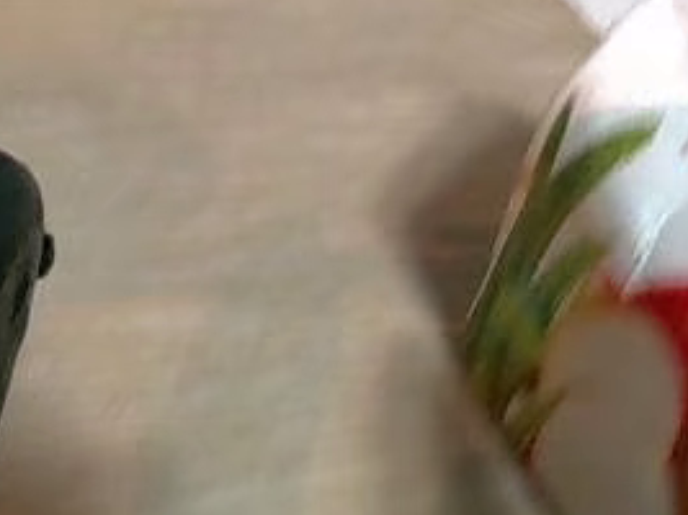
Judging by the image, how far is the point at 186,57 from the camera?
232mm

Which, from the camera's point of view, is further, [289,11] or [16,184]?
[289,11]

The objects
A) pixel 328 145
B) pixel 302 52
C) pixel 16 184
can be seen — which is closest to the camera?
pixel 16 184

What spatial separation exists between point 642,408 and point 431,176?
0.290 ft

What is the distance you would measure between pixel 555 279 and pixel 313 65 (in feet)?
0.35

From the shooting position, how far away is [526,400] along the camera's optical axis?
0.525ft

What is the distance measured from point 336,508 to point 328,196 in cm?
7.1

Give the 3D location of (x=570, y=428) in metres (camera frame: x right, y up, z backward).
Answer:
(0.032, -0.024, -0.152)

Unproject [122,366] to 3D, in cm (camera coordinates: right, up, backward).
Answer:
(-3.4, -1.6, -16.1)

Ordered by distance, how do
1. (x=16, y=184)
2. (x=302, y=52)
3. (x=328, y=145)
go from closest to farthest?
1. (x=16, y=184)
2. (x=328, y=145)
3. (x=302, y=52)

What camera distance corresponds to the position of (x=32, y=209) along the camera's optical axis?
0.10 meters

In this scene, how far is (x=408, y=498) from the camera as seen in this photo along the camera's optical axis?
156 mm

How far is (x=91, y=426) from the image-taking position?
15.2 centimetres

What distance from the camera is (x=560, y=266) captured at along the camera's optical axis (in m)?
0.15

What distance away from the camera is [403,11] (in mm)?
271

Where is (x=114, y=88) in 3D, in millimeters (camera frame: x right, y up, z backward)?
(-49, 36, -217)

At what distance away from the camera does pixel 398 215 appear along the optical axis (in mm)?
205

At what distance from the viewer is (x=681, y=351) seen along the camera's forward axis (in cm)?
13.4

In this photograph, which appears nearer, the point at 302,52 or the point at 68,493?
the point at 68,493

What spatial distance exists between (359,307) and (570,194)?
0.160 feet

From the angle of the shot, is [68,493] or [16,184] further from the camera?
[68,493]

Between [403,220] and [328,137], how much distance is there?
28 millimetres
